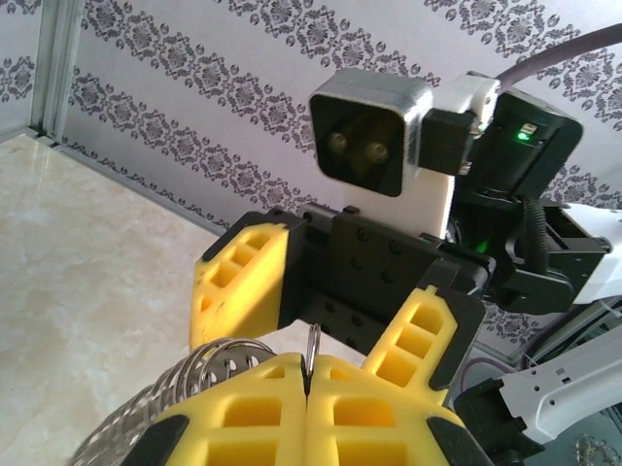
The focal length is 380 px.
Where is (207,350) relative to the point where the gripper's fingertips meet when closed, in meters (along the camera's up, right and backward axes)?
(-0.002, -0.031, -0.026)

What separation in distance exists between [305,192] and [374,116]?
21.41 inches

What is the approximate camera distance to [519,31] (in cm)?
51.1

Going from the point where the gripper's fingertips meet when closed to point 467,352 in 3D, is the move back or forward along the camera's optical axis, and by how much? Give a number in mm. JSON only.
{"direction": "forward", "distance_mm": 30}

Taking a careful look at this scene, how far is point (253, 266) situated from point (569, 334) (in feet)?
2.562

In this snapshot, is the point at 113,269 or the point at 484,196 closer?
the point at 484,196

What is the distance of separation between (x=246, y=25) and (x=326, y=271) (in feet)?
1.637

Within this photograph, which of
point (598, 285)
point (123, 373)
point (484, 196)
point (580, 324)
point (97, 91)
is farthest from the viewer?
point (580, 324)

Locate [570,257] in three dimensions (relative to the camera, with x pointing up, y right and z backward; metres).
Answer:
(-0.013, 0.164, -0.234)

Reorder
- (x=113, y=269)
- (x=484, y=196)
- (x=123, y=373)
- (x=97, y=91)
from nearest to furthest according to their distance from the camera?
(x=484, y=196), (x=123, y=373), (x=113, y=269), (x=97, y=91)

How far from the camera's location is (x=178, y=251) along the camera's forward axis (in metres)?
0.571

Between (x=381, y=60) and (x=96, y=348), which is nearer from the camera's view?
(x=96, y=348)

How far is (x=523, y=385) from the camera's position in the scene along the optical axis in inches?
16.63

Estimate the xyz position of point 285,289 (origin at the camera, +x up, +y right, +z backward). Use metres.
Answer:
(-0.026, -0.009, -0.187)

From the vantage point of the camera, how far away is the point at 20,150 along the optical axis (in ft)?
1.868

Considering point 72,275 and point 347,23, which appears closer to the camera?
point 72,275

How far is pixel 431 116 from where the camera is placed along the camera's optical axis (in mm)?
134

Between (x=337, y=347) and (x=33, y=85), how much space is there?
25.40 inches

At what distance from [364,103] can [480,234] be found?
0.138 meters

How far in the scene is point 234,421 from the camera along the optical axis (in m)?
0.072

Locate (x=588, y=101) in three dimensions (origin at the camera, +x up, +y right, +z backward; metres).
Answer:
(0.193, 0.407, -0.541)

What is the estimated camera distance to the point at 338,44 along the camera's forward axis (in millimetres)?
552

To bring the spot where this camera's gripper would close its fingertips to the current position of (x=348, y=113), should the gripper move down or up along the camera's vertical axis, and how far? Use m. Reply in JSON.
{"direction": "up", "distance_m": 0.080}

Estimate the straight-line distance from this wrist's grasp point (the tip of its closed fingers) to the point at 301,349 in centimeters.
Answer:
46.7

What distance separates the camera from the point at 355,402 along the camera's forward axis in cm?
7.2

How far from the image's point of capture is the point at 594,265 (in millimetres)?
239

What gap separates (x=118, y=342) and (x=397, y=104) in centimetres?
41.0
